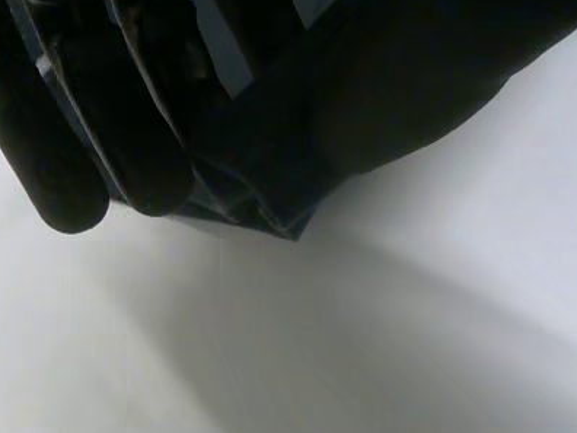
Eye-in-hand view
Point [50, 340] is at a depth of 22.8 centimetres.
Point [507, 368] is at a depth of 16.4 centimetres.
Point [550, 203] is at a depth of 18.3 centimetres.
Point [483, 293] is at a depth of 17.6 centimetres.
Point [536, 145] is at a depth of 19.4 centimetres.
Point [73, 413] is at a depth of 20.5 centimetres.
